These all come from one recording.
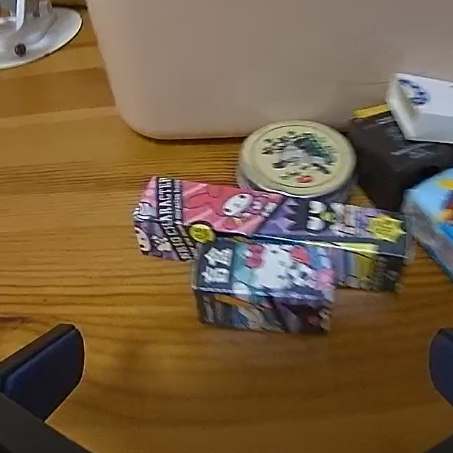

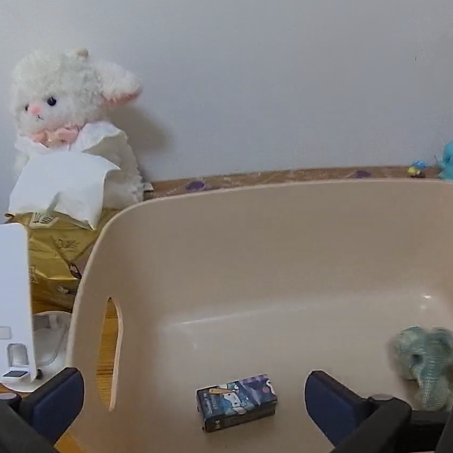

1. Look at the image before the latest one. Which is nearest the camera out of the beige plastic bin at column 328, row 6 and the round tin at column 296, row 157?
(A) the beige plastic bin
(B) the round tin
A
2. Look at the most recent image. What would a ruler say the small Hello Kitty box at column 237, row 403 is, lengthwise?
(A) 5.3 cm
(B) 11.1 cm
A
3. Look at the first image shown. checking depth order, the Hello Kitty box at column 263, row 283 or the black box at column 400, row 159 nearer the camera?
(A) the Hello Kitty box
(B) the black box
A
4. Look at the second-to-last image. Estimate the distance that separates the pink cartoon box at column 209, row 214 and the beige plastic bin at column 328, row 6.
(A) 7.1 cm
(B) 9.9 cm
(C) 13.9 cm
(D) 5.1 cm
B
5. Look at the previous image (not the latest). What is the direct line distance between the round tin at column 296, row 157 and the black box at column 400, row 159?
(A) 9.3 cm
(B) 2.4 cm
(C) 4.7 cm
C
